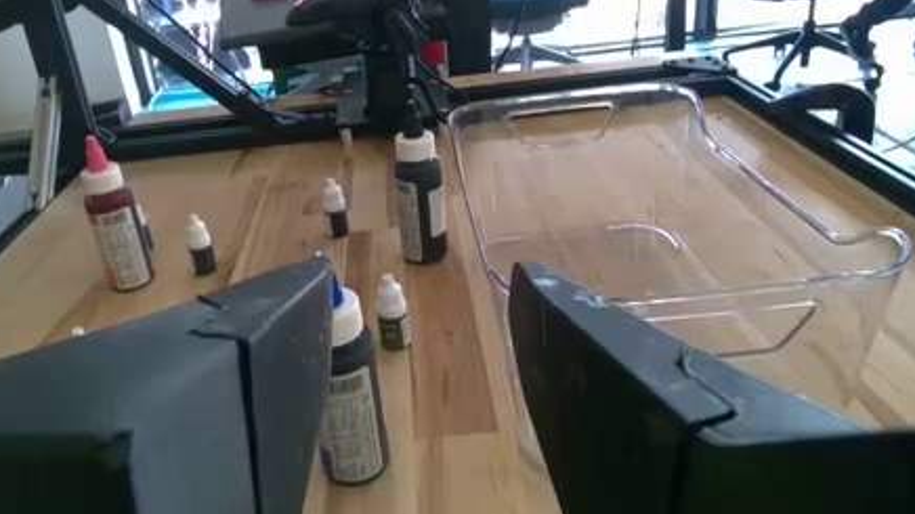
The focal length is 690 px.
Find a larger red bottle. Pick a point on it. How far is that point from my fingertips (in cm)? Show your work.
Where the fingertips would meet: at (430, 289), depth ≈ 10.9 cm
Larger red bottle: at (112, 208), depth ≈ 49.3 cm
Ahead = object depth - fingertip depth = 49.3 - 10.9 = 38.4 cm
Right of the fingertips ≈ -19.3 cm
Down from the fingertips ≈ 0.8 cm
Straight-line distance = sqrt(ahead^2 + right^2 + down^2) = sqrt(38.4^2 + (-19.3)^2 + 0.8^2) = 43.0 cm
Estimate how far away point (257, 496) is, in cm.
6.4
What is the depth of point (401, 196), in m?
0.491
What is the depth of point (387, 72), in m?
0.730
